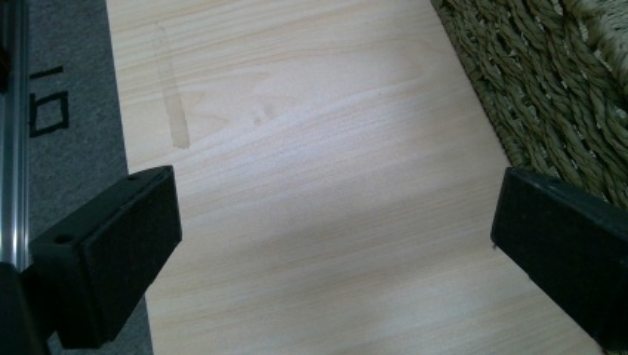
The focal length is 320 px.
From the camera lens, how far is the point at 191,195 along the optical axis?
180 mm

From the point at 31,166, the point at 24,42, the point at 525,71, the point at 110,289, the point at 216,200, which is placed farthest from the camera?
the point at 24,42

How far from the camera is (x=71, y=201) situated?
0.896 meters

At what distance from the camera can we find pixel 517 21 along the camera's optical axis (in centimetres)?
14.3

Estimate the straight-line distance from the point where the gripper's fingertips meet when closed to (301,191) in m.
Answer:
0.068

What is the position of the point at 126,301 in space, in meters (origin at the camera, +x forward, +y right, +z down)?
(0.068, -0.039, 0.026)

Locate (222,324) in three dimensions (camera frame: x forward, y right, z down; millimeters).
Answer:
(161, -45, 75)

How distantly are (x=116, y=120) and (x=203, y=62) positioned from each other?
92.2 centimetres

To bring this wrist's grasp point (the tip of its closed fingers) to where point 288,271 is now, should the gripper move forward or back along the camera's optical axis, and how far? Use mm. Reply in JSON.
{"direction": "forward", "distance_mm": 55}

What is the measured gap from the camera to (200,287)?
0.545ft

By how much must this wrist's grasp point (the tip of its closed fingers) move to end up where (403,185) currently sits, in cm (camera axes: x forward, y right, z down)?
(6.6, 4.0, -0.2)

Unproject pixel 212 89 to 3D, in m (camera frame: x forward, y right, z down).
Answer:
(0.197, -0.061, -0.054)

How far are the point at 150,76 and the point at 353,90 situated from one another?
0.128 metres

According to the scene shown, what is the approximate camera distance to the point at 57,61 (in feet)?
3.366

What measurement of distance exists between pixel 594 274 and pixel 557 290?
0.038 ft

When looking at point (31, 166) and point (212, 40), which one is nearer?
point (212, 40)

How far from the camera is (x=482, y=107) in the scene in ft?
0.622

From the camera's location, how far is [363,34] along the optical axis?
0.673ft

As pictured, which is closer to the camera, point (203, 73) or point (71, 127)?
point (203, 73)

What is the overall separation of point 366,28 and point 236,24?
0.085 metres

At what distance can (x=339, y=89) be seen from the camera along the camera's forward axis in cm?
19.5

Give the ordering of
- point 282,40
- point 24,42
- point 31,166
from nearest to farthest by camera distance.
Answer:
point 282,40 → point 31,166 → point 24,42

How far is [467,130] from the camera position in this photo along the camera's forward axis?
18.6 centimetres

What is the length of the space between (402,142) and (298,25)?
0.335ft

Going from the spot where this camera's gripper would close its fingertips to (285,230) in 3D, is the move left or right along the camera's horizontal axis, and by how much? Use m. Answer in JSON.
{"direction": "left", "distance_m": 0.025}

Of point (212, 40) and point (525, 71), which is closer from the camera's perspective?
point (525, 71)

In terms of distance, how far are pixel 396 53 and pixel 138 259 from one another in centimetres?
18.5
